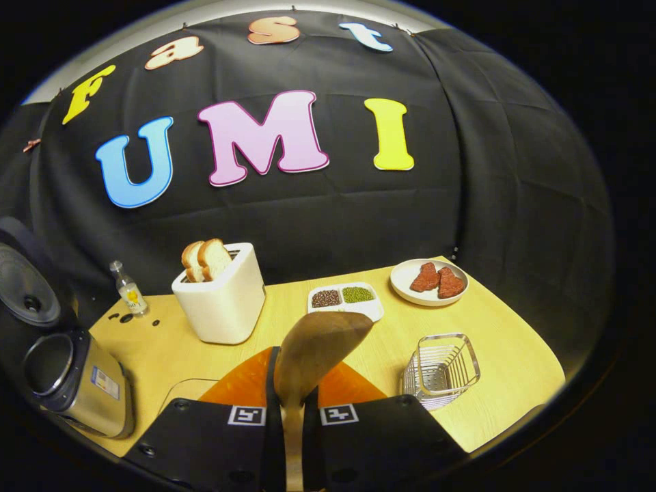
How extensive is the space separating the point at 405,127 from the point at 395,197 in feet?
0.988

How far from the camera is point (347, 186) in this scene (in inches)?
25.91

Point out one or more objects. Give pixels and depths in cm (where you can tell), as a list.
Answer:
- wooden spoon (316, 348): 6.8 cm
- wooden table (507, 369)
- plate (403, 277): 55.3 cm
- rice cooker (70, 383)
- white toaster (224, 301): 33.6 cm
- small bottle (130, 290): 39.6 cm

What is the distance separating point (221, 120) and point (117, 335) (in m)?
0.790

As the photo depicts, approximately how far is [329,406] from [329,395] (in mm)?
10

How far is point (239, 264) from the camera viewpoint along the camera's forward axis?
396mm

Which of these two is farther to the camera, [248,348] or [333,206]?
[333,206]

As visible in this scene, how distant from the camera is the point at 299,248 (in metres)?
0.682

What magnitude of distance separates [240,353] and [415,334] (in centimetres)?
33.9

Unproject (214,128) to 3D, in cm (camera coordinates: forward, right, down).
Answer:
(49.0, -30.9, -39.8)

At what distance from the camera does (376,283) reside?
560 mm

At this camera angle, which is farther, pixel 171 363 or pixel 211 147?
pixel 211 147

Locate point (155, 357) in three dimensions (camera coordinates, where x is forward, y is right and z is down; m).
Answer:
(0.310, -0.366, 0.284)

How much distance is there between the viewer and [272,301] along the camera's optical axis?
529 mm

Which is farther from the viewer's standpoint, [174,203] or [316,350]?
[174,203]

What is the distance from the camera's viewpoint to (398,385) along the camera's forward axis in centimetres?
26.2

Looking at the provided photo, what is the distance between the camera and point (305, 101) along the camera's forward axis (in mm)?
536

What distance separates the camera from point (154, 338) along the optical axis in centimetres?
36.7
